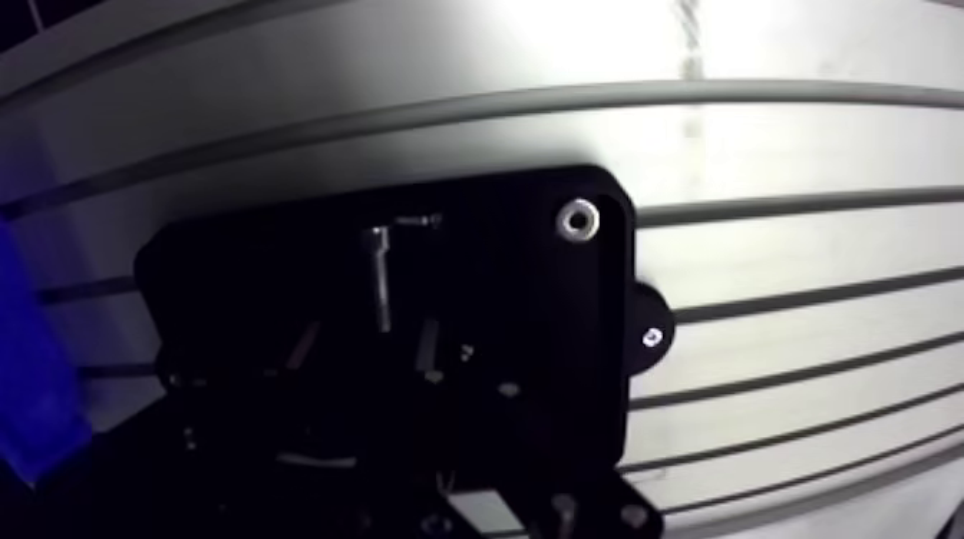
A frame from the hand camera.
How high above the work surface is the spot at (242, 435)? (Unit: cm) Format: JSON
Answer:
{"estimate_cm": 11.5}
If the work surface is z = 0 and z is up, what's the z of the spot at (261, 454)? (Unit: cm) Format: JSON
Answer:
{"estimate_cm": 12.1}
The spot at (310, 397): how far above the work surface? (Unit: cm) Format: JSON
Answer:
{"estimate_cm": 10.0}
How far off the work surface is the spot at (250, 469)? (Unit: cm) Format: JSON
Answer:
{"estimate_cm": 12.6}
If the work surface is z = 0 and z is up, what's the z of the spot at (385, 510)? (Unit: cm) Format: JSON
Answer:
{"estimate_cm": 13.8}
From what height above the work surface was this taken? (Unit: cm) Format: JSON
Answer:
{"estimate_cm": 19.3}
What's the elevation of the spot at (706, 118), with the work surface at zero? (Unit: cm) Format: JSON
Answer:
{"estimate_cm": 0.0}
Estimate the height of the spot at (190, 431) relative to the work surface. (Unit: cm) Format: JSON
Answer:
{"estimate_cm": 11.5}
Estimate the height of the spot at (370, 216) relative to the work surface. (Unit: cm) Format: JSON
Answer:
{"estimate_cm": 1.5}
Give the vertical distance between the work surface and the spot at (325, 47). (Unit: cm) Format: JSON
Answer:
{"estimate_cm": 0.0}
